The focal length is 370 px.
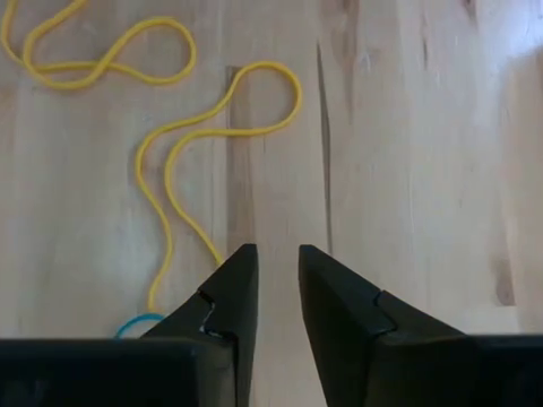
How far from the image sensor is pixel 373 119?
0.175 m

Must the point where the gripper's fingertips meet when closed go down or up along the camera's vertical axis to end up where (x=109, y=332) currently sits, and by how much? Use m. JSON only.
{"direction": "down", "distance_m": 0.032}

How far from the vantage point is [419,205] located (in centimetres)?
17.2

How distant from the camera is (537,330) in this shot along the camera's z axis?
0.172 metres

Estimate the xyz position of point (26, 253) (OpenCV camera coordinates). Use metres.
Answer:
(-0.096, 0.020, 0.138)

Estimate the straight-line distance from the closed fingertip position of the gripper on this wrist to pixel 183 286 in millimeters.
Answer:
56

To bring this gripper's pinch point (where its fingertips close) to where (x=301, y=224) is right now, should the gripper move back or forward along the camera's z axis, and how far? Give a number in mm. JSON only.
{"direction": "forward", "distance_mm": 50}

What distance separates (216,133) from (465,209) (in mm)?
120

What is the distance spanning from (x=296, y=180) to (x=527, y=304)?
121 mm

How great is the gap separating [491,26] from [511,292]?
13.5 cm

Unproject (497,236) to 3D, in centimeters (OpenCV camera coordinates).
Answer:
(10.5, 1.6, 17.7)

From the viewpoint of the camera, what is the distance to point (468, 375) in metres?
0.039

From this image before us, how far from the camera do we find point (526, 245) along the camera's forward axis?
0.586 feet

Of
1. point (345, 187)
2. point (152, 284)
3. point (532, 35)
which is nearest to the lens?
point (152, 284)

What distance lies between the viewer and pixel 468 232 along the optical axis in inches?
6.86

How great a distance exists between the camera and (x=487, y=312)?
16.9 centimetres

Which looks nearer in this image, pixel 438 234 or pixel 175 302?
pixel 175 302

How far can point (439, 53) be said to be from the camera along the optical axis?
18.8cm

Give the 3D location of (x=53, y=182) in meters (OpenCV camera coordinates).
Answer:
(-0.088, -0.008, 0.144)

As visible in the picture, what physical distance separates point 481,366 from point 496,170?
0.567 ft

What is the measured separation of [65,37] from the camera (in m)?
0.154

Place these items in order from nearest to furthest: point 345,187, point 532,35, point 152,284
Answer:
1. point 152,284
2. point 345,187
3. point 532,35

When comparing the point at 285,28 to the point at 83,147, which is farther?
the point at 285,28

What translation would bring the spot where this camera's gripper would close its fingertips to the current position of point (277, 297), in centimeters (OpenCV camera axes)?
(-0.2, 2.1, 4.3)

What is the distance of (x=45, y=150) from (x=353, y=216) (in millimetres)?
133

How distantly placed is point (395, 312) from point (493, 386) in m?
0.031
